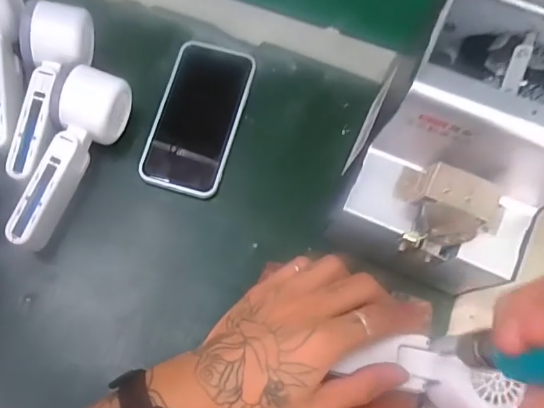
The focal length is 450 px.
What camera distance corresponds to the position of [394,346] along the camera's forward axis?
328mm

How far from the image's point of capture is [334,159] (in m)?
0.44

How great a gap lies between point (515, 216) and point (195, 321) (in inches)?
9.67

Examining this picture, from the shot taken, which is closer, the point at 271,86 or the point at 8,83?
the point at 8,83

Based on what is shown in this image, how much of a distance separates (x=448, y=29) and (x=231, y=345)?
261mm

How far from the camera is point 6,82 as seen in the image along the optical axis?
14.79 inches

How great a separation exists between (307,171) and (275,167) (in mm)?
30

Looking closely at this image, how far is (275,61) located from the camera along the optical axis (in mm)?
451

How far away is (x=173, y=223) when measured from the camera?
39.5 cm

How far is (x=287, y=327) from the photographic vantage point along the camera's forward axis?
0.946 ft

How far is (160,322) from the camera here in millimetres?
369

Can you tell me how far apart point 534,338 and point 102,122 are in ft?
1.06

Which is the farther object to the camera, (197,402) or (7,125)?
(7,125)

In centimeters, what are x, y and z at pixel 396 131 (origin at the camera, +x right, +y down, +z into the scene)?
(8.3, -4.8, 34.8)

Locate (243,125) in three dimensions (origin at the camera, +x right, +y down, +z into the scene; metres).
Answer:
(-0.029, -0.070, 0.429)

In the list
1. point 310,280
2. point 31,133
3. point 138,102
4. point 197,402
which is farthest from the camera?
point 138,102

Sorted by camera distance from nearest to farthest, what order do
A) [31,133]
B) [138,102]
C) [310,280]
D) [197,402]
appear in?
[197,402] → [310,280] → [31,133] → [138,102]

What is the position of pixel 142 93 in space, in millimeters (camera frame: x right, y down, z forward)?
(-122, -101, 422)

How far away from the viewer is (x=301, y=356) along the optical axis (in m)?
0.28

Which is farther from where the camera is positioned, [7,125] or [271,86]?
[271,86]

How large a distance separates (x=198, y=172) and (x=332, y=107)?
140 mm

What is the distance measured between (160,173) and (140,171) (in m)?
0.02

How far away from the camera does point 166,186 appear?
0.40 meters
